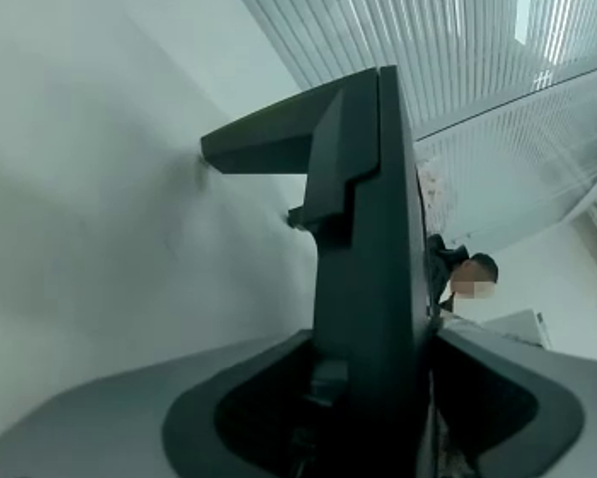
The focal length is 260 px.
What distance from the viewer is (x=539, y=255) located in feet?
6.13

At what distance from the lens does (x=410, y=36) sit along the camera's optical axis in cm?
36.2

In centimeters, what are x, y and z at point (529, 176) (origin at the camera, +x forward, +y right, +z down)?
(85.4, 105.1, -27.0)

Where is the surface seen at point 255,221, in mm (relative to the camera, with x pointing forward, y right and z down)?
(222, -37, -15)

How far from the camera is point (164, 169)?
0.513 feet

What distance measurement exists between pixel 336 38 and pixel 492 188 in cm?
96.1

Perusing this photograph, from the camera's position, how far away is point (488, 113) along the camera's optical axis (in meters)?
0.50

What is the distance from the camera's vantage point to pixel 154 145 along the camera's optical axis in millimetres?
151

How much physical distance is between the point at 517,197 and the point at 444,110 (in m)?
0.96

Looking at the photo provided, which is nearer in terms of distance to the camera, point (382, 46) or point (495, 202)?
point (382, 46)

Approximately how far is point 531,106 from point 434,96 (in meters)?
0.36

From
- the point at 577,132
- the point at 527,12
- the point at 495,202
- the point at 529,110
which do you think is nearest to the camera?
the point at 527,12

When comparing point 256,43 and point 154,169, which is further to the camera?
point 256,43

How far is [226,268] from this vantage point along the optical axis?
0.18 m

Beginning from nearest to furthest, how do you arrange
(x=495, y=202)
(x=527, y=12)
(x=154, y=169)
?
(x=154, y=169) < (x=527, y=12) < (x=495, y=202)

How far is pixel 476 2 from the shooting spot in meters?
0.28

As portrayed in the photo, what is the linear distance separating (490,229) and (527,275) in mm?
1151

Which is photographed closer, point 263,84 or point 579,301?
point 263,84

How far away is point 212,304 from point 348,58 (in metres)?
0.47

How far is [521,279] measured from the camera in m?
1.93

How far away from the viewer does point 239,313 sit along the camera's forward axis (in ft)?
0.58

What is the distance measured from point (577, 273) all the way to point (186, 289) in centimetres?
321.0

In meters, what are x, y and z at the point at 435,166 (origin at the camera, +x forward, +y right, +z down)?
(0.376, 0.226, -0.120)
